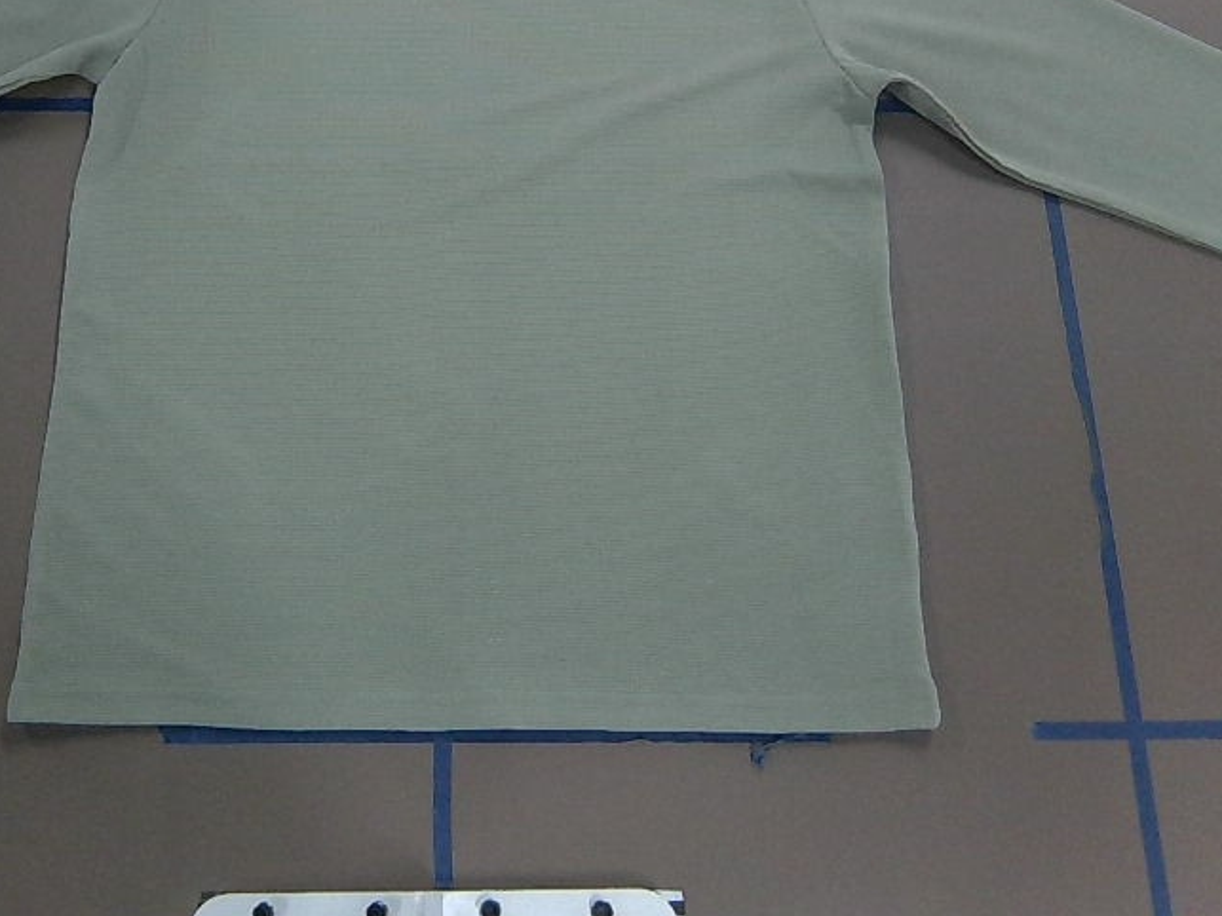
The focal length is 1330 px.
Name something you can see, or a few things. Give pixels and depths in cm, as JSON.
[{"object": "olive green long-sleeve shirt", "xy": [474, 306], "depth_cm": 85.0}]
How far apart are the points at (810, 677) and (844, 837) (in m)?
0.086
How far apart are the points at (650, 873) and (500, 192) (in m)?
0.415
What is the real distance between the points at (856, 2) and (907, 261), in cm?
19.2
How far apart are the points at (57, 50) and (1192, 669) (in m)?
0.802
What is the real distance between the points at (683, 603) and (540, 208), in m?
0.264
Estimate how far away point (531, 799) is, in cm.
74.4
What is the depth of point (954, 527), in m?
0.802
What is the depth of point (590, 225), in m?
0.864
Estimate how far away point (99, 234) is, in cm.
86.1
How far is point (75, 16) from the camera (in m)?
0.913
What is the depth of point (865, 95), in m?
0.892
